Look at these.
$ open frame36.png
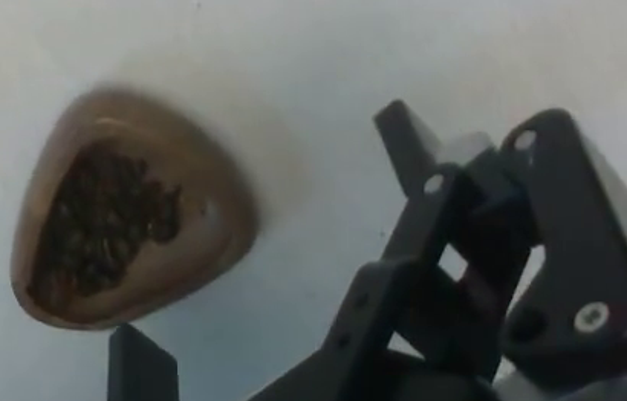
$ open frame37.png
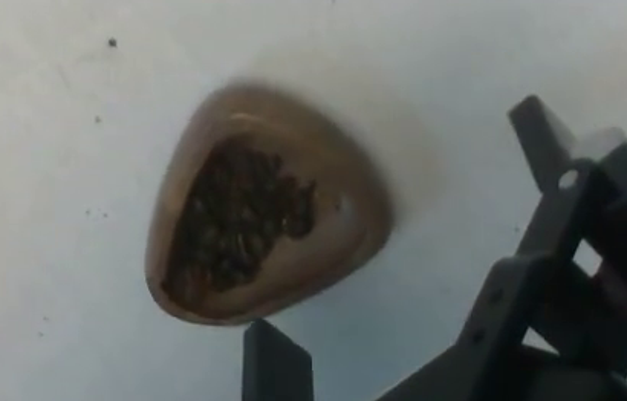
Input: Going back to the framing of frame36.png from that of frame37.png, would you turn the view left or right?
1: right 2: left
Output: 1
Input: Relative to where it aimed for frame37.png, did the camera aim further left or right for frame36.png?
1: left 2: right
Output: 2
